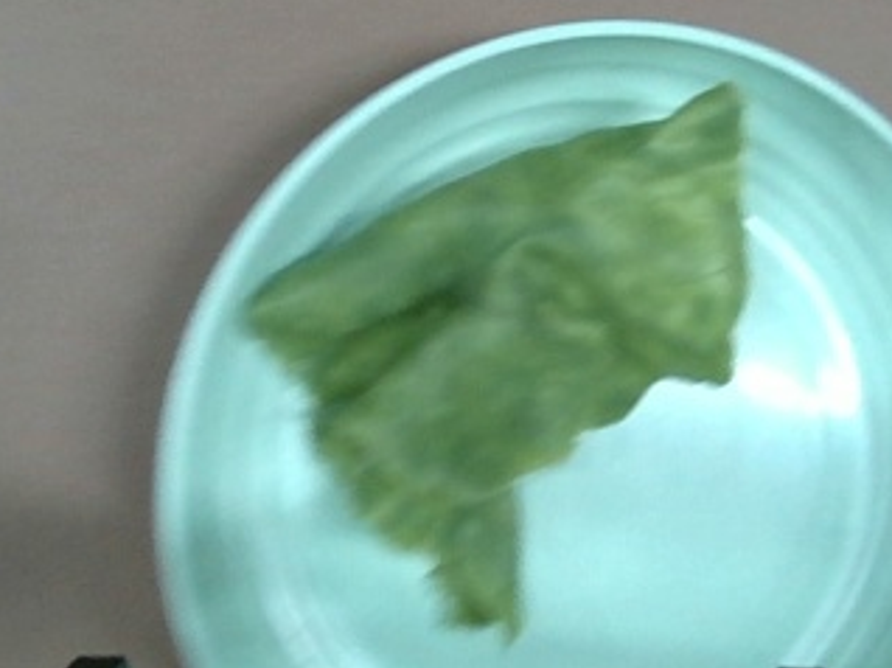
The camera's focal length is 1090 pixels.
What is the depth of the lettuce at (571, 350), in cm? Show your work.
Real size ≈ 10.0 cm
Endpoints: (339, 486), (746, 248)
Size in the image = sqrt((746 - 339)^2 + (486 - 248)^2) = 471 px
Distance = focal length * real size / size in the image = 1090 * 10.0 / 471 = 23.1 cm
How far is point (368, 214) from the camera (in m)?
0.24
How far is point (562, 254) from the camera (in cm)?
22.6
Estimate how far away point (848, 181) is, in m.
0.26
